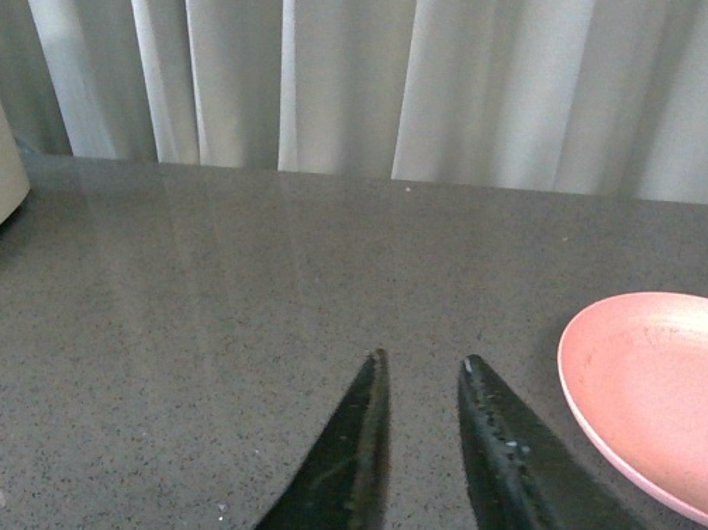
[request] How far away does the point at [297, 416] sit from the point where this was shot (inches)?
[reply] roughly 16.0 inches
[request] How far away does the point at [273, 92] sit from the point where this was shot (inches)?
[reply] roughly 29.6 inches
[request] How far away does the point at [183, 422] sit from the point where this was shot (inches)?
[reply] roughly 15.9 inches
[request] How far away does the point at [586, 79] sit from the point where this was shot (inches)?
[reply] roughly 24.7 inches
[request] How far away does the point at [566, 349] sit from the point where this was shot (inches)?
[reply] roughly 16.8 inches
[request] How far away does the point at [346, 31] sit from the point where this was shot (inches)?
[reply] roughly 26.1 inches
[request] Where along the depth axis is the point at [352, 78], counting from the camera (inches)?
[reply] roughly 27.5 inches
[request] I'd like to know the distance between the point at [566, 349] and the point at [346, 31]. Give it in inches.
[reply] roughly 17.8 inches
